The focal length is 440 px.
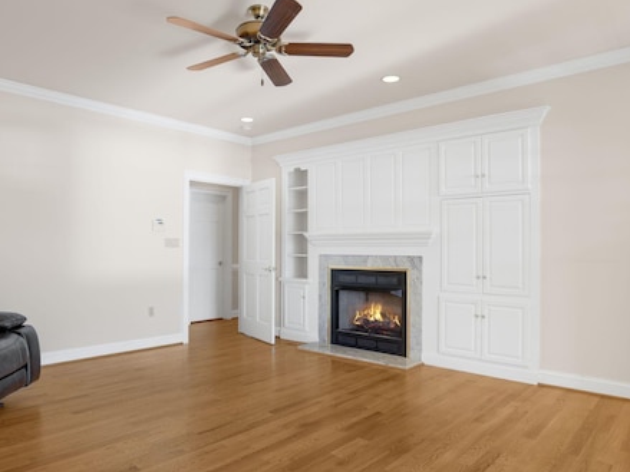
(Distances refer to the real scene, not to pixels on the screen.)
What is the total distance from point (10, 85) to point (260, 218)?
306cm

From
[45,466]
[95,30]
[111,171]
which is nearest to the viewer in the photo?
[45,466]

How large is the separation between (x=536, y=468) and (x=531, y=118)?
9.67 feet

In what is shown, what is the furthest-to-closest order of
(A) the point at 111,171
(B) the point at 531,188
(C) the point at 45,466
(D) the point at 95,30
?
(A) the point at 111,171
(B) the point at 531,188
(D) the point at 95,30
(C) the point at 45,466

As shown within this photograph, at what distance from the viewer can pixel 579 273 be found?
386 cm

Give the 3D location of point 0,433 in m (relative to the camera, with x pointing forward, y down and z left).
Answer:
(2.71, 1.27, 2.02)

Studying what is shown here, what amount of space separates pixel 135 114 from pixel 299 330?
3.37m

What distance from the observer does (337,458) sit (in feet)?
8.03

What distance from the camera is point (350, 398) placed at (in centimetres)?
350

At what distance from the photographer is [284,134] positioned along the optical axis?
618 cm

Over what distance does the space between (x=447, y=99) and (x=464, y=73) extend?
49 cm

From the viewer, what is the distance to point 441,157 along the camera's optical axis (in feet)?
15.1

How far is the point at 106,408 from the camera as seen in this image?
3.21 m

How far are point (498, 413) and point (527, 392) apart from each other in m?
0.71

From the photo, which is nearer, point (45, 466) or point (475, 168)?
point (45, 466)

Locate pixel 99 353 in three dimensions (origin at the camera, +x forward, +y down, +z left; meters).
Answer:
(4.79, 1.32, 2.41)

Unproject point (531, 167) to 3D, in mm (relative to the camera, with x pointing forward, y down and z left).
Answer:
(4089, -613, -1944)

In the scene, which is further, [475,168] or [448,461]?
[475,168]

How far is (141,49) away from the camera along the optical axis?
359 cm

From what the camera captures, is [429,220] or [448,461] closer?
[448,461]

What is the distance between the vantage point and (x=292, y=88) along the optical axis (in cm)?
452

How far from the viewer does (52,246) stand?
4.51 meters

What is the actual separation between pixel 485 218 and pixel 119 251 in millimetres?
3986
